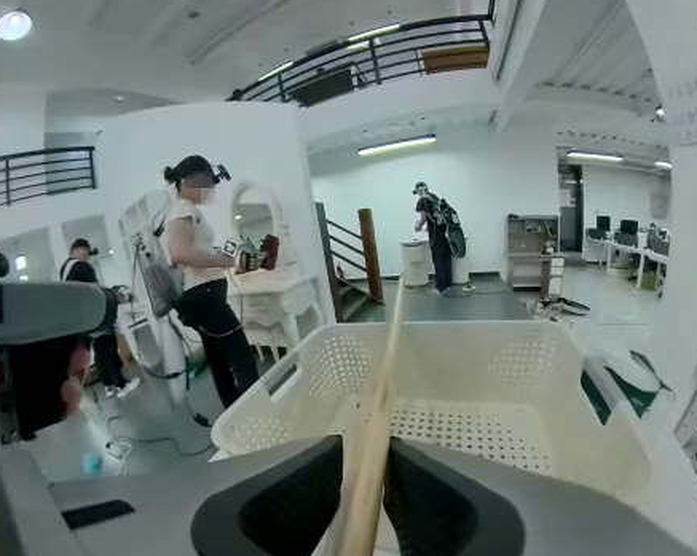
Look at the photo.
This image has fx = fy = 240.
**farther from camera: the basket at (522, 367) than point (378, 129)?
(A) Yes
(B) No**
(B) No

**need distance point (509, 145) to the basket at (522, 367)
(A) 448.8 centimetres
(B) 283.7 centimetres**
(A) 448.8 centimetres

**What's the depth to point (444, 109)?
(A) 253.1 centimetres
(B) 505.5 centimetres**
(A) 253.1 centimetres

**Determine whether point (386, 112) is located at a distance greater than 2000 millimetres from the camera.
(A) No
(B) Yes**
(B) Yes

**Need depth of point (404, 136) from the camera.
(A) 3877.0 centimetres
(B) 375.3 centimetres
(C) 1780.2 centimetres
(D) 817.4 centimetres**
(B) 375.3 centimetres

